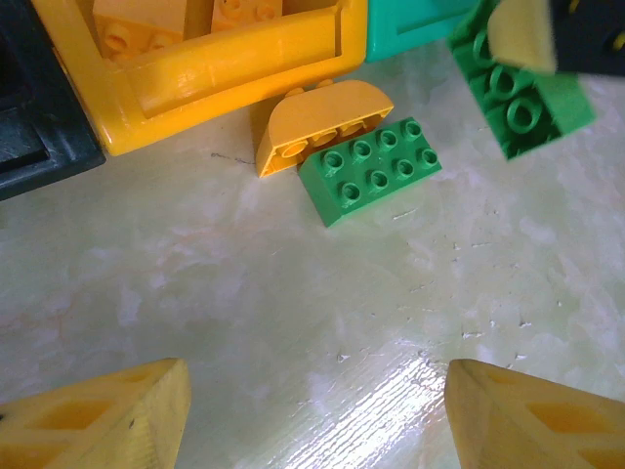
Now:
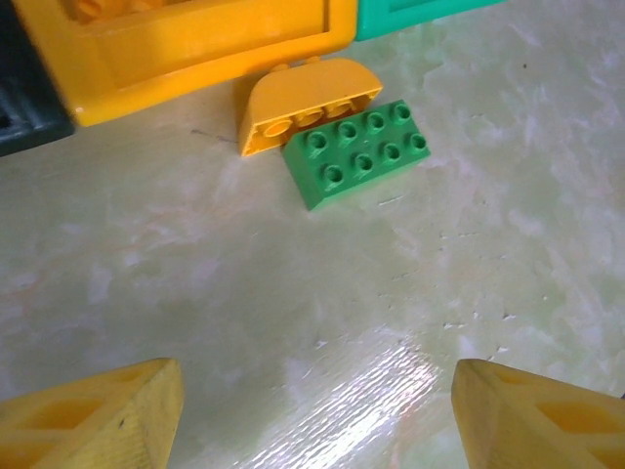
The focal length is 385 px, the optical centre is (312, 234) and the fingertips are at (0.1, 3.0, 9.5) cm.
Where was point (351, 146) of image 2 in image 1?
[366, 163]
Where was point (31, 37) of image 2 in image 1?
[70, 77]
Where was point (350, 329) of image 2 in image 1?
[371, 342]
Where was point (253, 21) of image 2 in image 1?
[268, 50]
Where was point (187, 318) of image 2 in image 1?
[213, 337]
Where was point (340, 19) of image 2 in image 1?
[351, 43]
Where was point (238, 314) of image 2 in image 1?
[262, 331]
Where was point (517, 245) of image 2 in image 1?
[529, 253]
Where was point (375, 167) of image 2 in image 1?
[389, 183]
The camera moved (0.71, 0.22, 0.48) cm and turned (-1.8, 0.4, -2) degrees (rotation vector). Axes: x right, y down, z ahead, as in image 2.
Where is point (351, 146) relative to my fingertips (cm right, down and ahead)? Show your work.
In image 1: (366, 163)
Lens distortion: small
With the camera's turn undone = (366, 163) rotated by (1.8, -0.4, 2) degrees = (366, 152)
Shift in x = 366 - 351 = 15 px
Pixels from centre = 366 - 312 = 54 px
Depth = (focal length * move right - pixels from centre * move ahead) / shift = (385 * 0.71 - 54 * 0.48) / 15 = (273.35 - 25.92) / 15 = 247.43 / 15 = 16.5 cm
Right of the camera = (x - centre x) * depth / focal length = (351 - 312) * 16.5 / 385 = 1.7 cm
Down from the camera = (y - centre y) * depth / focal length = (146 - 234) * 16.5 / 385 = -3.8 cm
From the fingertips = (right, down, depth) - fingertips = (1.7, -3.8, 16.5) - (0.1, 3.0, 9.5) = (1.6, -6.8, 7.0) cm
Between the fingers? no
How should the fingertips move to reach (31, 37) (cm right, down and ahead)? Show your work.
In image 1: (70, 77)
Lens distortion: small
With the camera's turn undone = (70, 77) rotated by (1.8, -0.4, 2) degrees = (69, 53)
Shift in x = 69 - 31 = 38 px
Pixels from centre = 69 - 312 = -243 px
Depth = (focal length * move right - pixels from centre * move ahead) / shift = (385 * 0.71 - (-243) * 0.48) / 38 = (273.35 - (-116.64)) / 38 = 389.99 / 38 = 10.3 cm
Right of the camera = (x - centre x) * depth / focal length = (31 - 312) * 10.3 / 385 = -7.5 cm
Down from the camera = (y - centre y) * depth / focal length = (37 - 234) * 10.3 / 385 = -5.3 cm
From the fingertips = (right, down, depth) - fingertips = (-7.5, -5.3, 10.3) - (0.1, 3.0, 9.5) = (-7.6, -8.3, 0.8) cm
Between the fingers? no
